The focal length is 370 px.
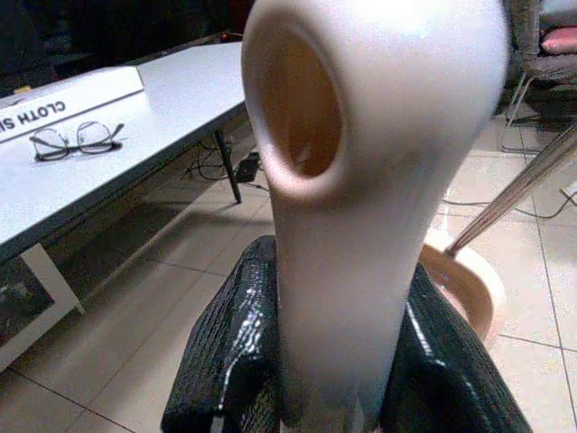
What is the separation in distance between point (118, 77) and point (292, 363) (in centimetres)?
89.9

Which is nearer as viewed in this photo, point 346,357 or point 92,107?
point 346,357

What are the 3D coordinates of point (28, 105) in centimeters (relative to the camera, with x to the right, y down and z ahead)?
(-50.4, -21.0, 69.8)

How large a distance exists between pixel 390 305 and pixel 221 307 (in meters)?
0.028

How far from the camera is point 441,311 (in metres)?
0.061

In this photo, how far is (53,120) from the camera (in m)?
0.730

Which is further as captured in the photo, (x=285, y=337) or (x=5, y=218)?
(x=5, y=218)

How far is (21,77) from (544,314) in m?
1.588

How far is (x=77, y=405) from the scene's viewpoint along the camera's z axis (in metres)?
0.950

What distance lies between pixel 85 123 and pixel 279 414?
757 millimetres

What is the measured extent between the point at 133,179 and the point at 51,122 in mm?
403

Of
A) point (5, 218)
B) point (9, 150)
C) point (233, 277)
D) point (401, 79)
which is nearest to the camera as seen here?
point (401, 79)

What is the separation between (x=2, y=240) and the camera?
36.2cm

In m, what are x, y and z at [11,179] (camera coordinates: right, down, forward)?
(-0.386, -0.050, 0.502)

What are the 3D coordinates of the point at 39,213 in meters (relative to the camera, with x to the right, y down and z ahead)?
(-0.277, -0.003, 0.401)

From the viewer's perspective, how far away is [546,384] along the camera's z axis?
829 millimetres

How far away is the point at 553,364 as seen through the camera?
86.3 centimetres

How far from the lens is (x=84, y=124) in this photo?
2.222 feet

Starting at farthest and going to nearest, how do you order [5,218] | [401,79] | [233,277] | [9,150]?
[9,150]
[5,218]
[233,277]
[401,79]

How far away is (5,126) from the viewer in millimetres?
677

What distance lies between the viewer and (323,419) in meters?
0.073

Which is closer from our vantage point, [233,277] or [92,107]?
[233,277]
